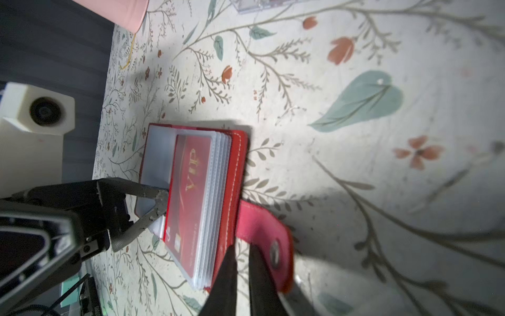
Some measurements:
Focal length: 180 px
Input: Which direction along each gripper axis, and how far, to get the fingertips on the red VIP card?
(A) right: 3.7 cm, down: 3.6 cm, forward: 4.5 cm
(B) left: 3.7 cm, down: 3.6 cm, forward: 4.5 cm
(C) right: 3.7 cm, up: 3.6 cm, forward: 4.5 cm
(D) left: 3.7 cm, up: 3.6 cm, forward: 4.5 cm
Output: D
